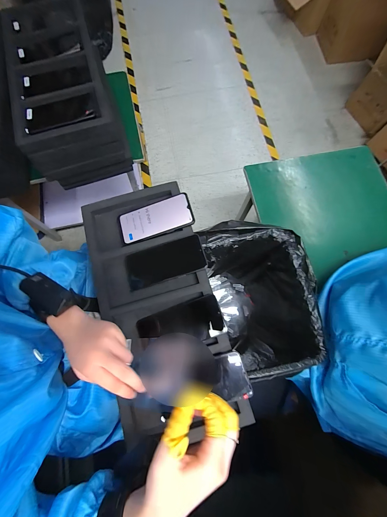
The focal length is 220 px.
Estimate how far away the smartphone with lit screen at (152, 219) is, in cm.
47.2
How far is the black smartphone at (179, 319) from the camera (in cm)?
42.1
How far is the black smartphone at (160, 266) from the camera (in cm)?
45.3
